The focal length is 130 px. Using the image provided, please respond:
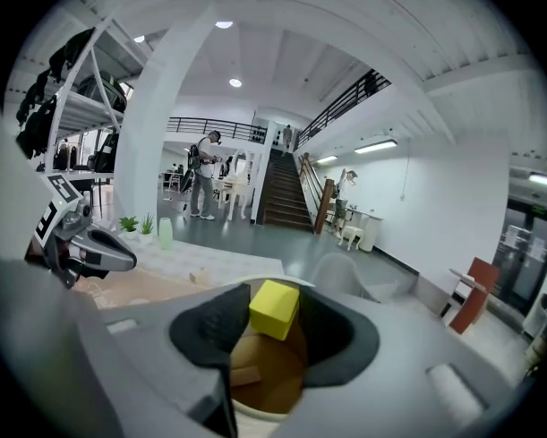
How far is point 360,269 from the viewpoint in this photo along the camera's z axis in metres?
1.690

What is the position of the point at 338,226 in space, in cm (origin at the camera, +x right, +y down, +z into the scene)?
(164.6, 18.1, 319.5)

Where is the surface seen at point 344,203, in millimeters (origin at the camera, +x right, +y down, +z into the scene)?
(1742, -377, 3086)

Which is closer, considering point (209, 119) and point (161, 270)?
point (161, 270)

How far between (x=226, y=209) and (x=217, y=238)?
1.797 meters

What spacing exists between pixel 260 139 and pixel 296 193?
3.509 m

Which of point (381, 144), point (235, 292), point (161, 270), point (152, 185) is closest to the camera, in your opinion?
point (235, 292)

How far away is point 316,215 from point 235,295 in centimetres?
319.6

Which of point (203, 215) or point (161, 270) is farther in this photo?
point (203, 215)

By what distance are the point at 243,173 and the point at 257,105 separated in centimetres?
448.8

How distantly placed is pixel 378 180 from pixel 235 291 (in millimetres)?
3661

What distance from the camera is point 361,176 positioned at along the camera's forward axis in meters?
3.112

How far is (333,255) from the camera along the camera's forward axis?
737 millimetres

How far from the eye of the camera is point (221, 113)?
15.698ft

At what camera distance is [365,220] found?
2.636m

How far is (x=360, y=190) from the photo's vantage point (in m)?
3.112

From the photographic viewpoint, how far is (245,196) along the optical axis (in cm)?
285.9

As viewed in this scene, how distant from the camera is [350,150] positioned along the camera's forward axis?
3399 millimetres

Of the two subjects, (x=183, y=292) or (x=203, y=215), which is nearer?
(x=183, y=292)

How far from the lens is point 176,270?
0.378m

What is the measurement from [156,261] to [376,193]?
368.5cm

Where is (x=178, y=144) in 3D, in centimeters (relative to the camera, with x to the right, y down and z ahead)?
(-404.9, -316.2, 465.4)

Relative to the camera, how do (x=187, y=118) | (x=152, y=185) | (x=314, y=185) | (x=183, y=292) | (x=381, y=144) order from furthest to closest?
(x=187, y=118), (x=314, y=185), (x=381, y=144), (x=152, y=185), (x=183, y=292)
